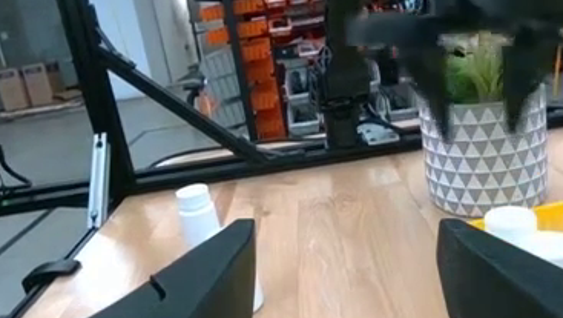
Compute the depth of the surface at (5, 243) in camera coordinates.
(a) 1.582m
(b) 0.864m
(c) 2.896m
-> c
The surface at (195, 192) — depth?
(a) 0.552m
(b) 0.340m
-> a
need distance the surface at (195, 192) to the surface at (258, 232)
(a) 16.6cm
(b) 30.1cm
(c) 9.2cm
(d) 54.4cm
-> c
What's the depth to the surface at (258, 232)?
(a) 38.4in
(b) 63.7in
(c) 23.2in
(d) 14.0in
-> c
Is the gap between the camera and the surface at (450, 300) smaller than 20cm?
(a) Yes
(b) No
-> a
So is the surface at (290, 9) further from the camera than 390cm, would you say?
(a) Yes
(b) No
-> b
